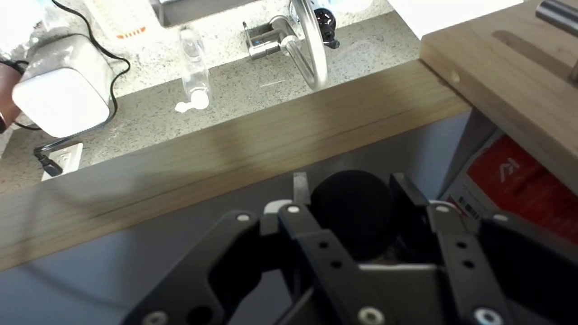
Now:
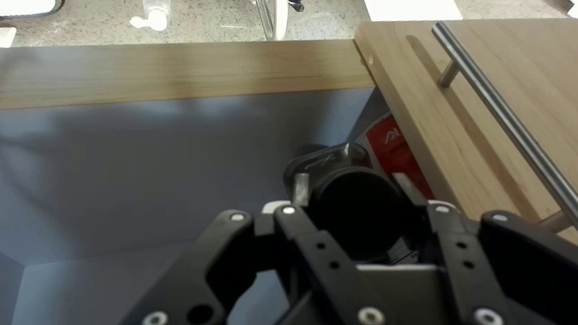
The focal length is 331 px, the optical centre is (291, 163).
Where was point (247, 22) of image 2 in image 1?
[285, 74]
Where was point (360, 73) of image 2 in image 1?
[445, 96]
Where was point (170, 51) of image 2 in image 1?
[210, 135]
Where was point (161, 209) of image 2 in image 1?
[241, 310]
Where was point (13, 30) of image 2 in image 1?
[81, 145]
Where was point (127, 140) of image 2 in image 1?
[183, 252]
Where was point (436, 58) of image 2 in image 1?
[549, 48]
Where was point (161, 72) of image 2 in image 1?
[205, 164]
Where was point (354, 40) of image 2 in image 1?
[420, 60]
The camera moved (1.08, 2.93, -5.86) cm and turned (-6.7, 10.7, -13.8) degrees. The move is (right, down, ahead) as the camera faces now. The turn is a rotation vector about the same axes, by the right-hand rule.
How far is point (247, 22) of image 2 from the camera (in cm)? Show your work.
Match in image 1: (285, 74)
Lens distortion: small
Without the rotation = (285, 74) rotated by (6.7, -10.7, 13.8) degrees = (249, 23)
Parallax in x = 249 - 247 = 2 px, too small to triangulate
Depth by eye ≈ 77.9 cm
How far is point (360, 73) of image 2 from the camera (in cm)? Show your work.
Match in image 1: (445, 96)
Lens distortion: small
Without the rotation = (445, 96) rotated by (6.7, -10.7, 13.8) degrees = (393, 91)
Parallax in x = 393 - 360 = 33 px
Pixels from centre = 393 - 291 = 102 px
Depth = (focal length · move right - pixels from centre · move ahead) / parallax = (331 · 1.08 - 102 · (-5.86)) / 33 = (357.48 - (-597.72)) / 33 = 955.2 / 33 = 28.9 cm
